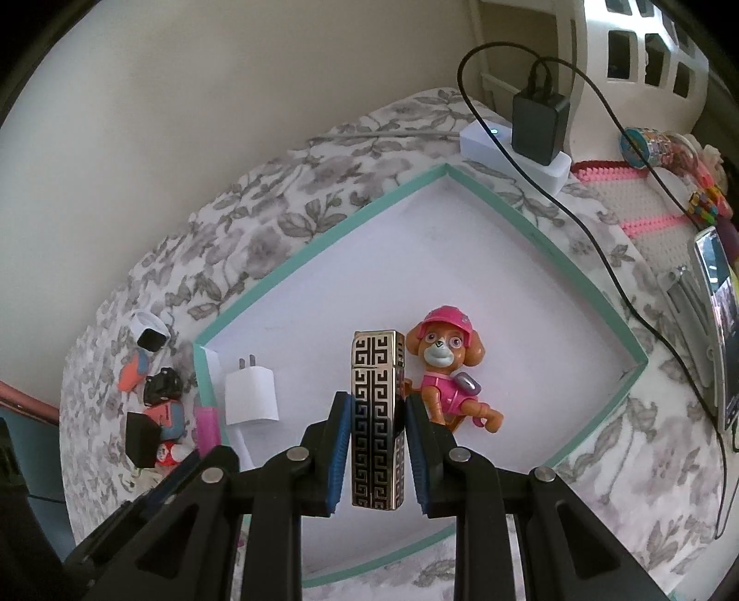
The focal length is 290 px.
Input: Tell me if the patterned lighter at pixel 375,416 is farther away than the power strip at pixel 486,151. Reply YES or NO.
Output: NO
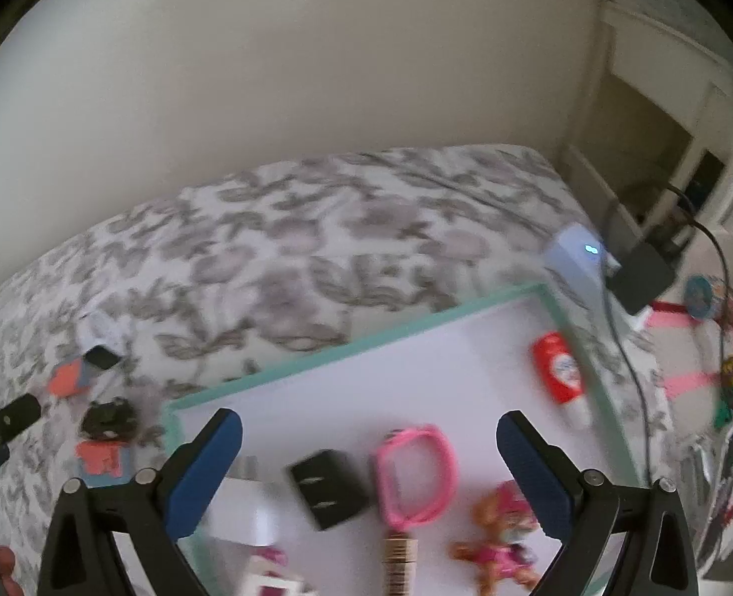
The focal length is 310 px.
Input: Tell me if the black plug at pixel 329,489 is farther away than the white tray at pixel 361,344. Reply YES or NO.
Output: NO
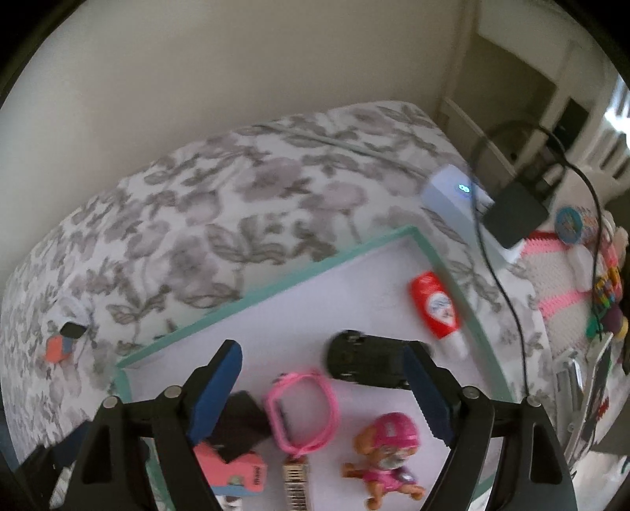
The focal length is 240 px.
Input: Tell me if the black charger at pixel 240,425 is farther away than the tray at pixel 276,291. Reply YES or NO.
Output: NO
